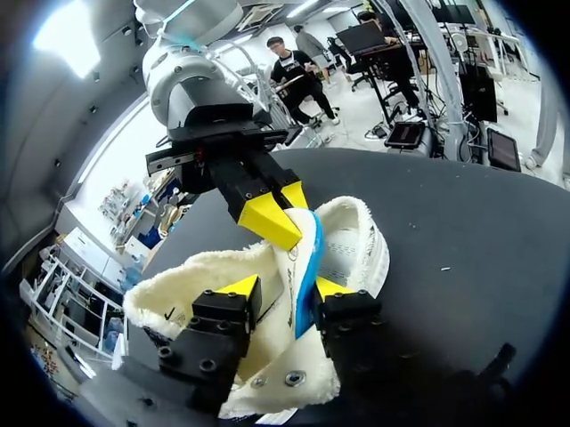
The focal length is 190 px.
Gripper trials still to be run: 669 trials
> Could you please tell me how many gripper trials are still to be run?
669 trials
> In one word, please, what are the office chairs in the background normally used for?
Sitting
> How far are point (139, 196) and the point at (309, 256) from each other, in millimeters?
4727
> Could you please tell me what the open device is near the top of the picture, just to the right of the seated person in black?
A laptop
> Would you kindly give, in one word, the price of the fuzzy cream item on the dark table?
Unknown; I'm afraid the photo can't show its price.
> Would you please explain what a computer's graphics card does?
A graphics card processes and renders images for the computer to show on a display.
